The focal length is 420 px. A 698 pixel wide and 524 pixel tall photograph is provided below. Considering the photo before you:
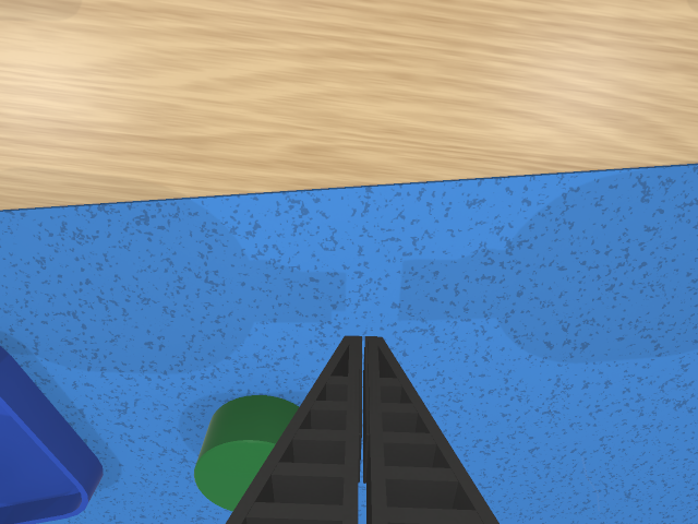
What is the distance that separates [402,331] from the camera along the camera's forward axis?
0.145 m

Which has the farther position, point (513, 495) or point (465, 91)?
point (513, 495)

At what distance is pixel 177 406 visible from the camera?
0.527 feet

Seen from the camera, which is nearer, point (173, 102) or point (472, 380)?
point (173, 102)

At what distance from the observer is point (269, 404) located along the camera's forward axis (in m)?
0.154

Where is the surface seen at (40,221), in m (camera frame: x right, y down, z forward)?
(-0.090, -0.012, 0.123)

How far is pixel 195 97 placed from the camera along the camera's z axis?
0.109 meters

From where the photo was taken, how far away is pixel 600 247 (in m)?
0.130

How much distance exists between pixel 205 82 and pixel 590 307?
135 mm

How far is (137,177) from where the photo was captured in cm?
11.9

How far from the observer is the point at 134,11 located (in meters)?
0.100

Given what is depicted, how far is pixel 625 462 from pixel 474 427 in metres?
0.071

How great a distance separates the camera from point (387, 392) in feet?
0.322

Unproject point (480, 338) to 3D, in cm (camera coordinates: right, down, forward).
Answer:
(4.5, 2.7, 14.7)

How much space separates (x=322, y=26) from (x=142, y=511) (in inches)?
8.32

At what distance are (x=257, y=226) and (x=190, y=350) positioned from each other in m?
0.055

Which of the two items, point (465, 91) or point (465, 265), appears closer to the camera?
point (465, 91)

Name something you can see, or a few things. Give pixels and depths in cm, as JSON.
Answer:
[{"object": "cylinder", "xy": [239, 445], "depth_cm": 14.1}]
